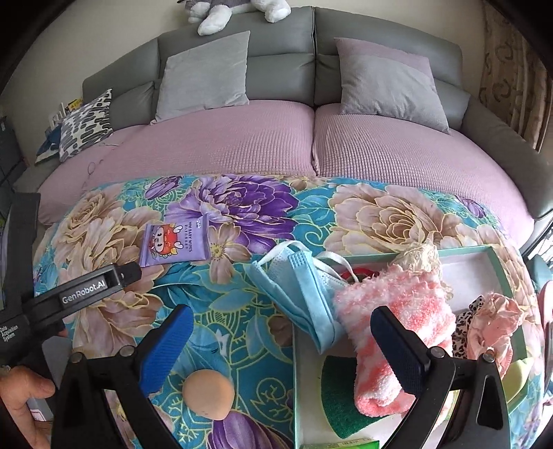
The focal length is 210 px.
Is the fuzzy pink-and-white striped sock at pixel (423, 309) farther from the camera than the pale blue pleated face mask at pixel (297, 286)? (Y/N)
N
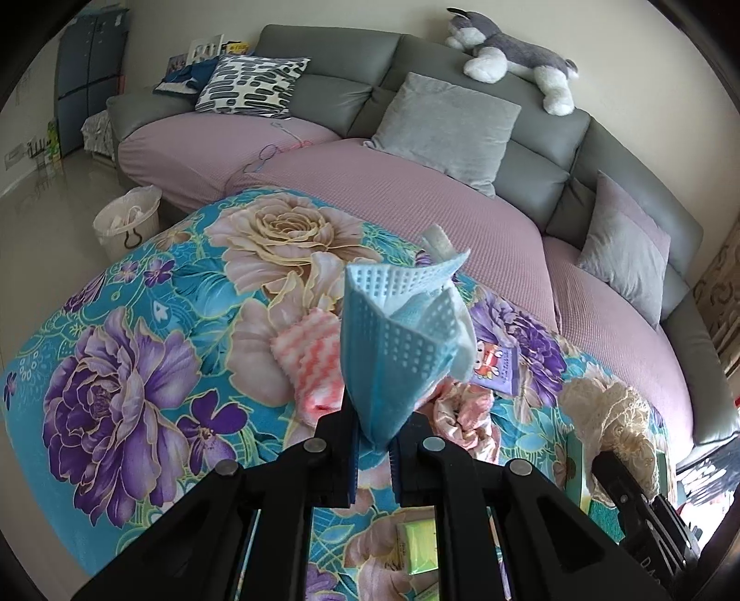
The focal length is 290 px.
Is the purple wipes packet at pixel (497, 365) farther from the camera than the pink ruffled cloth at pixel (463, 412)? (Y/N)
Y
